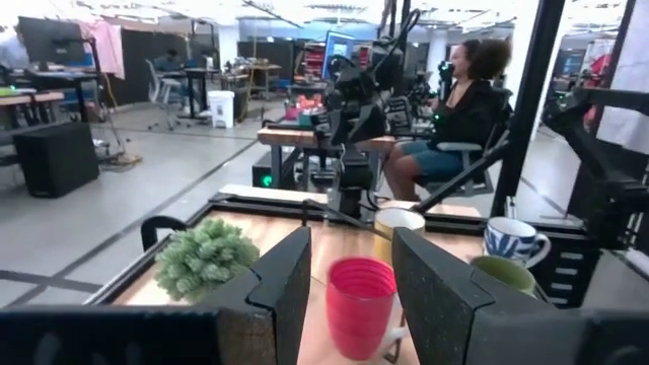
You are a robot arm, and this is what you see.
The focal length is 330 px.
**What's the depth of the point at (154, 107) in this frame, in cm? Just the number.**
643.7

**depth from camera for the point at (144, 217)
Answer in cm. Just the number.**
280.5

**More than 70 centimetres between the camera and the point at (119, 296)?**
no

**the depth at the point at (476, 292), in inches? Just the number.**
2.5

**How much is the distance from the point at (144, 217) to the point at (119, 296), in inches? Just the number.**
101.0

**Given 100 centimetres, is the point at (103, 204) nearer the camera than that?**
no

